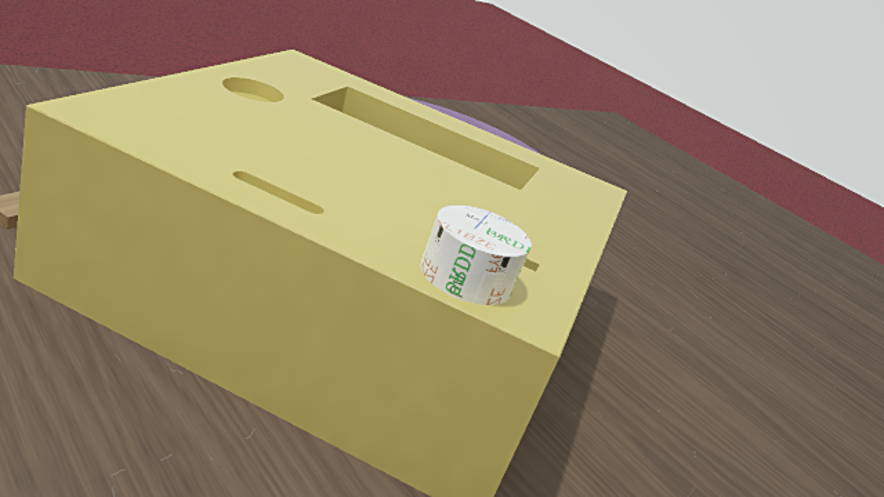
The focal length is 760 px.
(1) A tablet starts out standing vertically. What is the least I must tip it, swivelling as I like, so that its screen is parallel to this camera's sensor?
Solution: roughly 26 deg
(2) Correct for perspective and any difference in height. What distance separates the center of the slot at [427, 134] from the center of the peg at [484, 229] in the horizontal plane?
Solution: roughly 14.1 cm
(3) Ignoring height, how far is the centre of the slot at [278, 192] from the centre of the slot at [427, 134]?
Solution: roughly 12.8 cm
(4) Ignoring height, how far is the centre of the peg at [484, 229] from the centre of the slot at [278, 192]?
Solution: roughly 7.5 cm
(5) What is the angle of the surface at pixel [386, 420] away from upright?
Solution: roughly 0 deg
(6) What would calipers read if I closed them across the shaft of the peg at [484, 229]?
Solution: roughly 3.3 cm
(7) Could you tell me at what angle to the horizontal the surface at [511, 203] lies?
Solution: roughly 0 deg
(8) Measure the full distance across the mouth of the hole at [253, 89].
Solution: roughly 2.9 cm
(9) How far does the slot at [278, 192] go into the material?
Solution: roughly 0.4 cm
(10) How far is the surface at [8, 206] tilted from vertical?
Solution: roughly 89 deg
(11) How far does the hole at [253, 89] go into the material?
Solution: roughly 0.7 cm
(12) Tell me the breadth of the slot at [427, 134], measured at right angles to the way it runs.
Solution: roughly 4.3 cm
